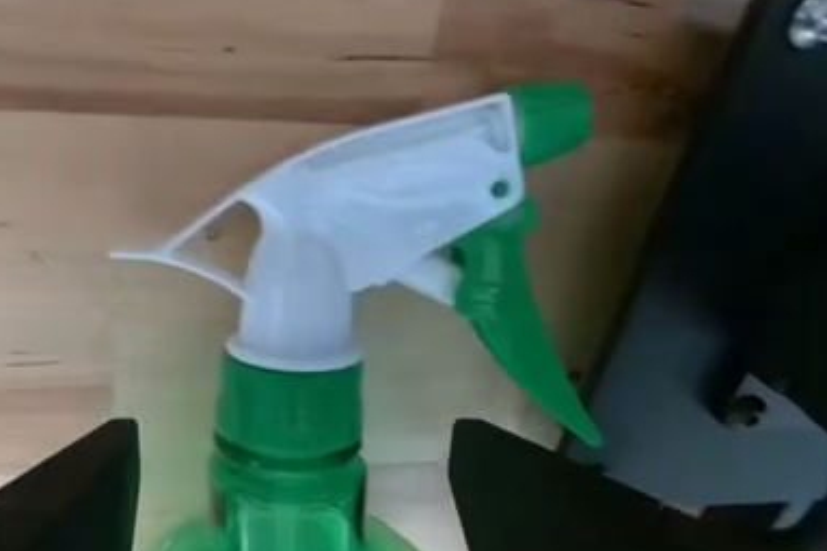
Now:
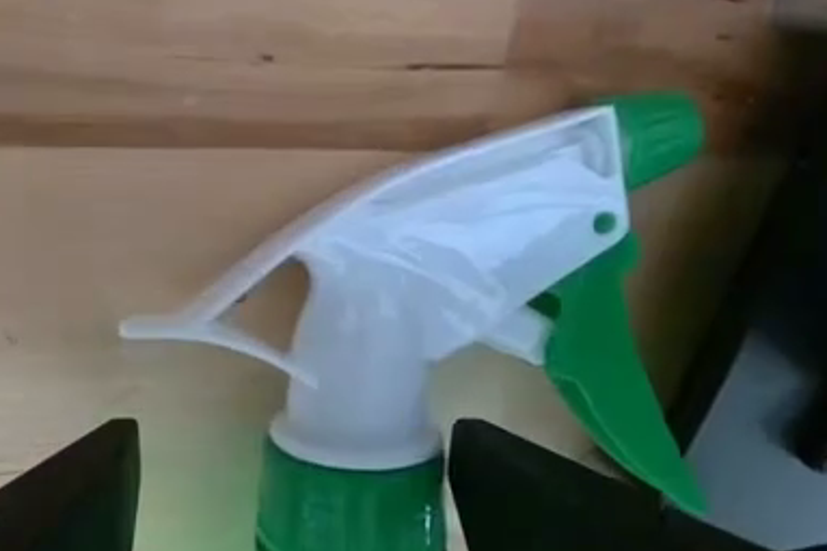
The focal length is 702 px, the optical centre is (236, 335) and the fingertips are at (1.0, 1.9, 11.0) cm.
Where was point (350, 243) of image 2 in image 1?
[286, 195]
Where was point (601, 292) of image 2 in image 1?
[502, 248]
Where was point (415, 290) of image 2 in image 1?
[340, 235]
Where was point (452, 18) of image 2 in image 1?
[383, 19]
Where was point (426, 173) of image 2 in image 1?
[347, 143]
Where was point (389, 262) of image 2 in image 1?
[318, 212]
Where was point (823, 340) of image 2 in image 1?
[725, 304]
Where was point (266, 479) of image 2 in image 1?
[222, 381]
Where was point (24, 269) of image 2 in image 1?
[47, 203]
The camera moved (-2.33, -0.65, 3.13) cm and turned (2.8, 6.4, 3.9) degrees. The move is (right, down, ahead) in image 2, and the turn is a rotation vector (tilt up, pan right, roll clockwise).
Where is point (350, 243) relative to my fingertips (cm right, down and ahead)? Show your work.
In image 1: (286, 195)
Lens distortion: small
Without the rotation = (286, 195) rotated by (-2.8, -6.4, -3.9) degrees = (199, 230)
Disparity in x = 199 − 350 = -151 px
Pixels from centre = 199 − 236 = -37 px
Depth = (focal length × move right − pixels from centre × move ahead) ÷ disparity = (702 × (-2.33) − (-37) × 3.13) ÷ (-151) = (-1635.66 − (-115.81)) ÷ (-151) = -1519.85 ÷ (-151) = 10.1 cm
Right of the camera = (x − centre x) × depth ÷ focal length = (350 − 236) × 10.1 ÷ 702 = 1.6 cm
Down from the camera = (y − centre y) × depth ÷ focal length = (243 − 335) × 10.1 ÷ 702 = -1.3 cm
From the fingertips = (right, down, depth) − fingertips = (1.6, -1.3, 10.1) − (1.0, 1.9, 11.0) = (0.6, -3.2, -0.9) cm
Between the fingers? no
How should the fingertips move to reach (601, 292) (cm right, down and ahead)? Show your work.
In image 1: (502, 248)
Lens distortion: small
Without the rotation = (502, 248) rotated by (-2.8, -6.4, -3.9) degrees = (409, 270)
Disparity in x = 409 − 601 = -192 px
Pixels from centre = 409 − 236 = 173 px
Depth = (focal length × move right − pixels from centre × move ahead) ÷ disparity = (702 × (-2.33) − 173 × 3.13) ÷ (-192) = (-1635.66 − 541.49) ÷ (-192) = -2177.15 ÷ (-192) = 11.3 cm
Right of the camera = (x − centre x) × depth ÷ focal length = (601 − 236) × 11.3 ÷ 702 = 5.9 cm
Down from the camera = (y − centre y) × depth ÷ focal length = (292 − 335) × 11.3 ÷ 702 = -0.7 cm
From the fingertips = (right, down, depth) − fingertips = (5.9, -0.7, 11.3) − (1.0, 1.9, 11.0) = (4.9, -2.6, 0.3) cm
Between the fingers? no
